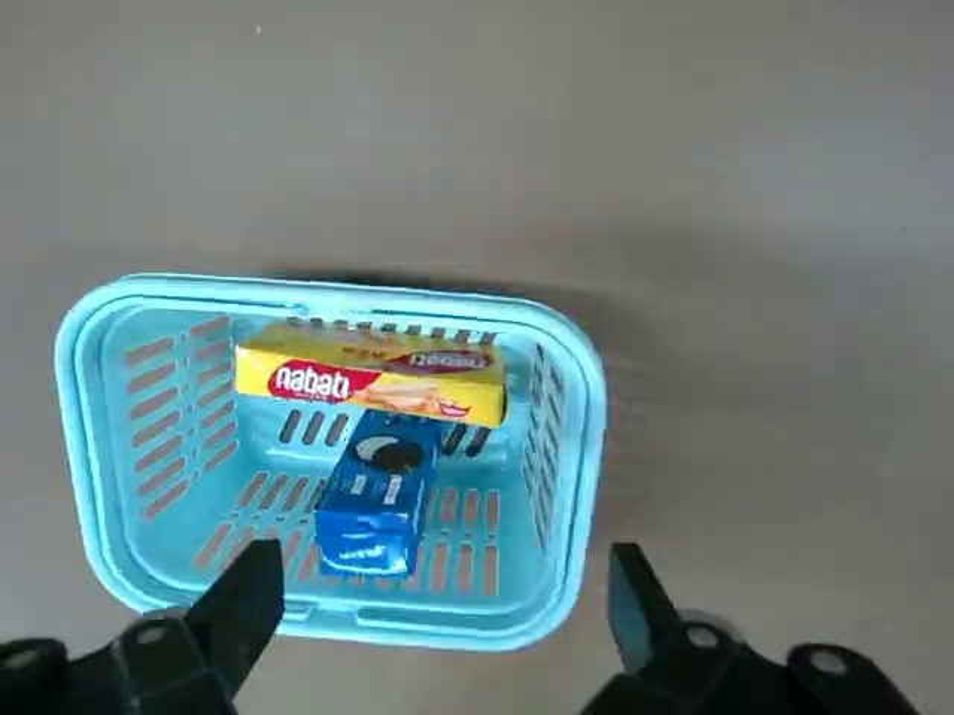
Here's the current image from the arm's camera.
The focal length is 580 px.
Input: How far left or right should I steer the arm to line up with the yellow box located at (371, 385)?
[1] right 74 mm [2] left 74 mm
Output: [2] left 74 mm
Input: Am I, at my fingertips, closer than 400 mm to the blue cookie packet located at (368, 498)?
[1] Yes [2] No
Output: [1] Yes
Input: What depth does the camera see the yellow box located at (371, 385) at?
[1] 832 mm [2] 1652 mm [3] 419 mm
Output: [3] 419 mm
Input: What vertical correction in the tool frame aligns the tool tip with the yellow box located at (371, 385)?
Output: up 3 mm
